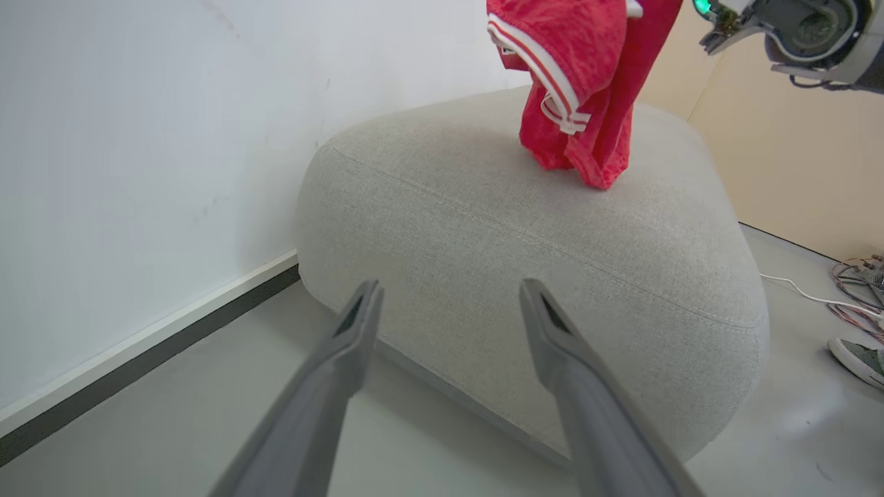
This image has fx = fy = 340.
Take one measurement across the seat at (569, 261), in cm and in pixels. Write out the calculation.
Real span ≈ 49.8 cm
Opposite edges: (352, 127), (759, 379)
Span in the image = √((759 − 352)² + (379 − 127)²) = 479 px
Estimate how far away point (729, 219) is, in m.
0.39
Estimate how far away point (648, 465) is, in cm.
5.5
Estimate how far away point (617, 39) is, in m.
0.24
